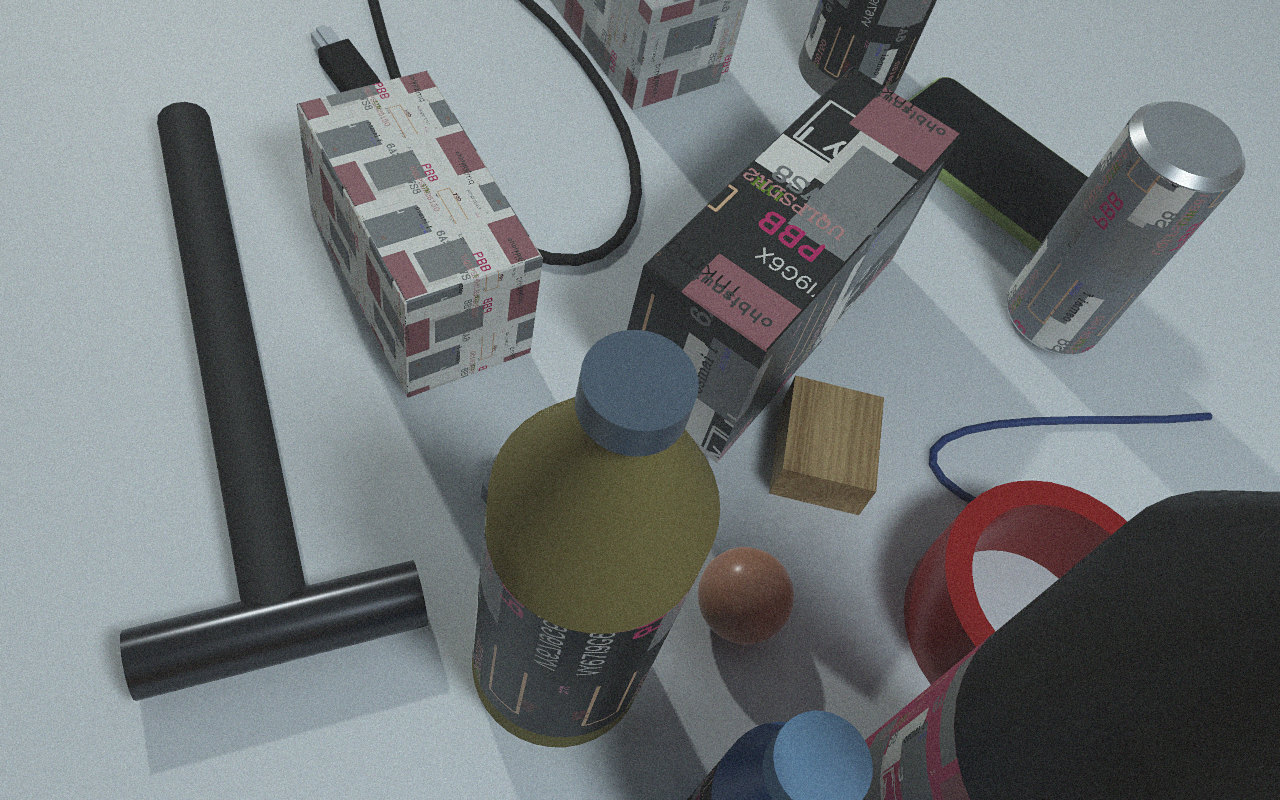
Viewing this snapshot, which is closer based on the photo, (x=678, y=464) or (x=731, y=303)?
(x=678, y=464)

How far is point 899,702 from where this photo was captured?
1.575 feet

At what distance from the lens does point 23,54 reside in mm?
590

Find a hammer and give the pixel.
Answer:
(246, 473)

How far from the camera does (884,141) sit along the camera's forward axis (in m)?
0.521

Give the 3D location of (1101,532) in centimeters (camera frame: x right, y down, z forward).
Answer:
(19.7, 5.7, 48.6)

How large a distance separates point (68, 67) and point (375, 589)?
34.7 centimetres

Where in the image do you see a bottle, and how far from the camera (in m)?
(592, 543), 0.310 m

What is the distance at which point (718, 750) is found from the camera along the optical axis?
45.7 cm

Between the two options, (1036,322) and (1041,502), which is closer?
(1041,502)

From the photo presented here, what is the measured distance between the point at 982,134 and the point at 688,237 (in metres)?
0.274

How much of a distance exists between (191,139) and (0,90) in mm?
117

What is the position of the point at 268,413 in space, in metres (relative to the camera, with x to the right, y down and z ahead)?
(-0.159, 0.006, 0.486)

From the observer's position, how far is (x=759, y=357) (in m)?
0.454

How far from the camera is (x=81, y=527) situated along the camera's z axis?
1.523 feet

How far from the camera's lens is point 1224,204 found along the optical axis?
67.5cm

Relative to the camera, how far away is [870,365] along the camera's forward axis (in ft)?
1.873

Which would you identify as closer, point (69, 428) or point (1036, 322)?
point (69, 428)

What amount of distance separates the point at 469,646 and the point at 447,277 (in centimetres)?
15.1
